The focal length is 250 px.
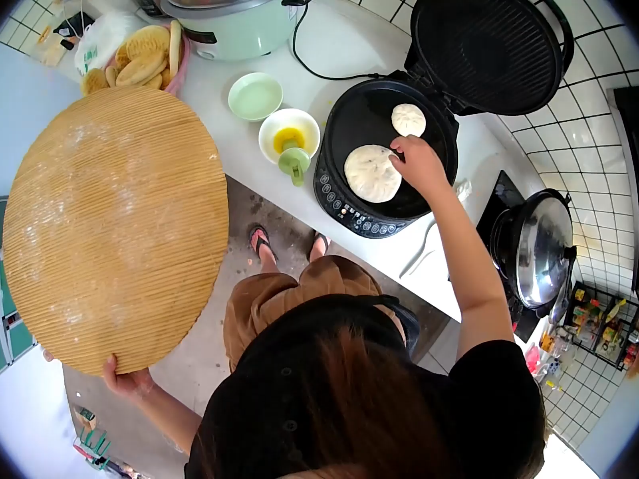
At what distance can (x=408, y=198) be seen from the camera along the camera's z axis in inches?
20.82

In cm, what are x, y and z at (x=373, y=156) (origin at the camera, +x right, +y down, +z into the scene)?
(11.6, -17.8, 49.8)

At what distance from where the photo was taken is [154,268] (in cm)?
28.3

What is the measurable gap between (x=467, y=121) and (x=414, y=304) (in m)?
1.080

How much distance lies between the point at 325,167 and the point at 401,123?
213 millimetres

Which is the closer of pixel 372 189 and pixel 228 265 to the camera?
pixel 372 189

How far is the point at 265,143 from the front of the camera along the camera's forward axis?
48.2 cm

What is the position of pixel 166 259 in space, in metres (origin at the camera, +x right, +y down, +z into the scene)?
(-0.212, 0.029, 0.294)

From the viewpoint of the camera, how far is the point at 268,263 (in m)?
1.179

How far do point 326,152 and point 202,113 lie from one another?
32.0 centimetres

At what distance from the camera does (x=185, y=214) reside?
1.016 feet

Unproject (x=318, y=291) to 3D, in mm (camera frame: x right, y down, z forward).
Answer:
(-2, 91, 427)

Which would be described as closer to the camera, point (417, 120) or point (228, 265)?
point (417, 120)

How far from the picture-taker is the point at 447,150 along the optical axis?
52.5 cm

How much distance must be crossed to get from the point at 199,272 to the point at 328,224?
34.4 cm

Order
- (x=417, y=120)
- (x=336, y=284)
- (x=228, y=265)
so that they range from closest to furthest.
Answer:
1. (x=336, y=284)
2. (x=417, y=120)
3. (x=228, y=265)

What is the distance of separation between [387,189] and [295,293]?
0.294 metres

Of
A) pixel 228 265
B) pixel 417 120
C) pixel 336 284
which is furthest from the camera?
pixel 228 265

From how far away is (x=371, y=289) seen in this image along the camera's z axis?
47.9 cm

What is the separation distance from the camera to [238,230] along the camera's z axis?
1.250 metres

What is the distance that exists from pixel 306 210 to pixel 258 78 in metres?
0.325

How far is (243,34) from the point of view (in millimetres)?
445
